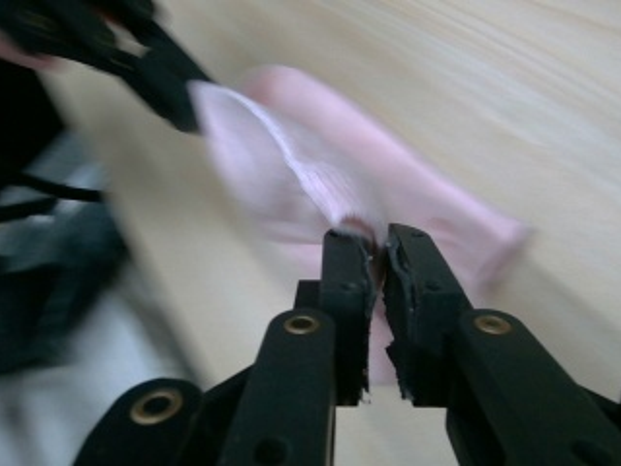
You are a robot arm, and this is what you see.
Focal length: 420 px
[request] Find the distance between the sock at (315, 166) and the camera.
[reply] 10.9 cm
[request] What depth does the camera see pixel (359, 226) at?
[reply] 9.9 cm
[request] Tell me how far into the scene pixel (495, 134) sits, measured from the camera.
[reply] 20.4 cm
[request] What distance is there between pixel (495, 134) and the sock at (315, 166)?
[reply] 13.6 cm
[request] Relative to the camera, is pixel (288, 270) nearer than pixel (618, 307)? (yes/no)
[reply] No
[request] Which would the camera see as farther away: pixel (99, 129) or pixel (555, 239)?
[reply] Pixel (99, 129)
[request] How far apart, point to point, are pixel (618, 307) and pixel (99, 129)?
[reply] 38.8 cm
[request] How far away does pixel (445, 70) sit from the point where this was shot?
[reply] 23.1 cm
